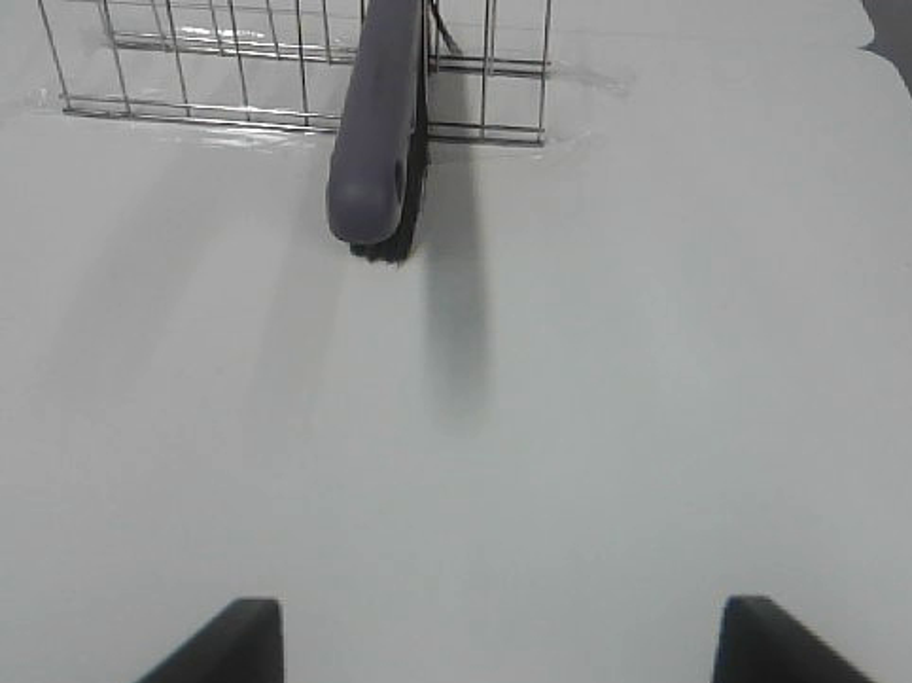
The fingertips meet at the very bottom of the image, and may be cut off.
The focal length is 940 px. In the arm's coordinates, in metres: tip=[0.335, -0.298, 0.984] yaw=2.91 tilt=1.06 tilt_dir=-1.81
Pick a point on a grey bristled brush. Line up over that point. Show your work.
Grey bristled brush: at (377, 131)
Spot straight below the gripper: below the picture
Offset right in the picture ≈ -0.042 m
Offset up in the picture ≈ 0.279 m
Picture right, in the arm's axes = (cos(yaw), sin(yaw)) = (cos(2.91), sin(2.91)) = (-0.973, 0.230)
Picture up, in the arm's axes = (-sin(yaw), cos(yaw)) = (-0.230, -0.973)
Move = offset right × picture right + offset up × picture up = -0.042 × (-0.973, 0.230) + 0.279 × (-0.230, -0.973) = (-0.023, -0.281) m
Target = tip + move = (0.335, -0.298) + (-0.023, -0.281) = (0.312, -0.579) m
Length of the move = √((-0.023)² + (-0.281)²) = 0.282 m
Lined up to begin with (within 0.02 m)? 0.282 ≥ 0.02, so no
